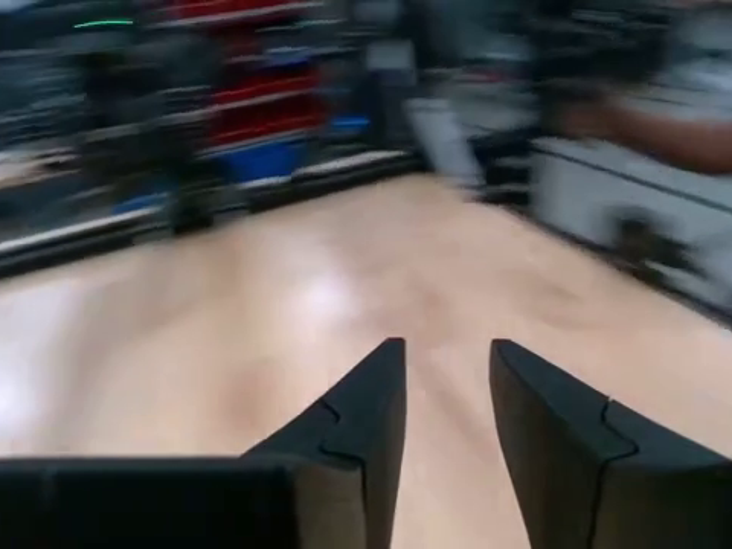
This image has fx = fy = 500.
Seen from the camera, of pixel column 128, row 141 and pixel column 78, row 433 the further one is pixel column 128, row 141.
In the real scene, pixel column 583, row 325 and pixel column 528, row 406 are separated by 335 millimetres, point to point.
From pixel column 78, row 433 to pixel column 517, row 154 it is 734 millimetres.
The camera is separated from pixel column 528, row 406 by 78 millimetres.
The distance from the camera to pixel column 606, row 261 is 455 millimetres.
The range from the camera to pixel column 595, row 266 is 455 millimetres.
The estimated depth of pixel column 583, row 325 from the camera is 378 millimetres.
